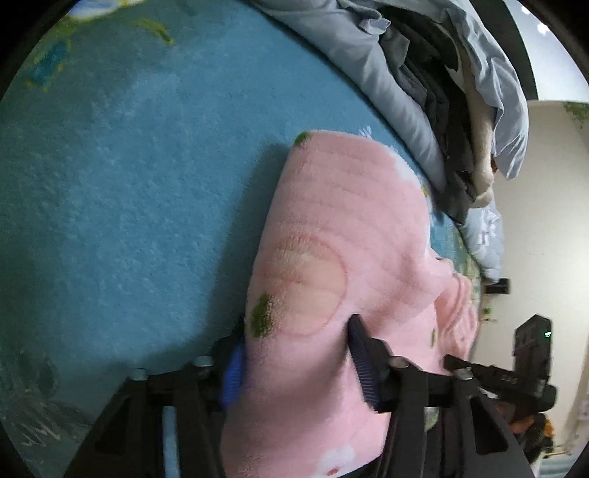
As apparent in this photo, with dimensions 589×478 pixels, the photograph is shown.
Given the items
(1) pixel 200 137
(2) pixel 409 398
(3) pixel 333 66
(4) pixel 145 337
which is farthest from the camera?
(3) pixel 333 66

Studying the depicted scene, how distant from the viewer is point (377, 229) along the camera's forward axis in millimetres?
116

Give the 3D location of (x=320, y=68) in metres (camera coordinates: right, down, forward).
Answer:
(0.024, -0.194, 0.175)

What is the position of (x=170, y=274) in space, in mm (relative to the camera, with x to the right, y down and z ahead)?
(-64, 10, 100)

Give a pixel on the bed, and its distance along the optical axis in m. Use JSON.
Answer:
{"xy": [122, 177], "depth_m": 0.083}

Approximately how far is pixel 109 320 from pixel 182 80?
0.479 feet

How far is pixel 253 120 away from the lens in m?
0.131

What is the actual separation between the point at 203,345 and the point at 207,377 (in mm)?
42

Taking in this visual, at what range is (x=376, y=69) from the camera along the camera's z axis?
171 mm

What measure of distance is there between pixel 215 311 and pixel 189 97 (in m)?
0.131

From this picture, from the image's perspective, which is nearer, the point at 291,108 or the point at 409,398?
the point at 409,398

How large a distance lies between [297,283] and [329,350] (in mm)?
37

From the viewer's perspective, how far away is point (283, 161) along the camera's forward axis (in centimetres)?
14.6

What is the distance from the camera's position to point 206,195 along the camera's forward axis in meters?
0.114

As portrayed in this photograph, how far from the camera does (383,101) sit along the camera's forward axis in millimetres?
202

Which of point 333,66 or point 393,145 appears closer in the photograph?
point 333,66

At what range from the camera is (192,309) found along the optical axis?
106mm

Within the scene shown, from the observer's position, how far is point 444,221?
369 millimetres
